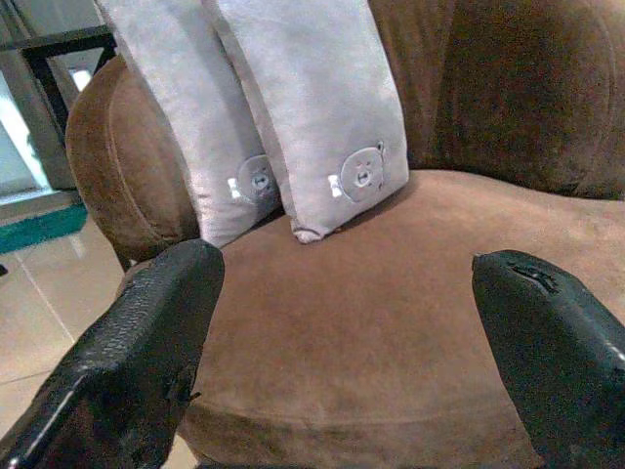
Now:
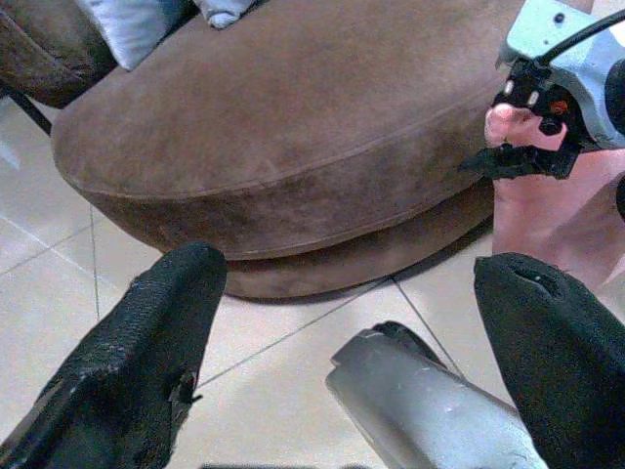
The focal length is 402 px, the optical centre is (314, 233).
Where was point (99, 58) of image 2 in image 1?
[186, 230]
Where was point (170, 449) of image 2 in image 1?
on the gripper
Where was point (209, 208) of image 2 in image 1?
[243, 429]
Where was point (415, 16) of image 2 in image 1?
hidden
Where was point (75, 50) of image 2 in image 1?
[170, 221]
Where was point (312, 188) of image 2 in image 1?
[358, 441]
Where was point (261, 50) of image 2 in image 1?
[337, 280]
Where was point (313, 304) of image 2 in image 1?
out of view
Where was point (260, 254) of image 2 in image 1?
out of view
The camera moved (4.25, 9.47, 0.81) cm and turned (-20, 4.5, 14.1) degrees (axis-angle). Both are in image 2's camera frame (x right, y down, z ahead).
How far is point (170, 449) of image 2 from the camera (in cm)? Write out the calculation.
Same point in image 1: it moves with the camera, so can't triangulate
Depth by eye ≈ 7.0 cm
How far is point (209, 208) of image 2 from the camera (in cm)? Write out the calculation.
Same point in image 1: (243, 429)
Lens distortion: small
Without the rotation = (243, 429) rotated by (20, -4.5, -14.1) degrees = (248, 291)
Shift in y = 291 - 208 = 83 px
Pixels from centre = 291 - 233 = 58 px
Depth = (focal length * move down - pixels from centre * move ahead) / shift = (402 * 9.47 - 58 * 0.81) / 83 = (3806.94 - 46.98) / 83 = 3759.96 / 83 = 45.3 cm
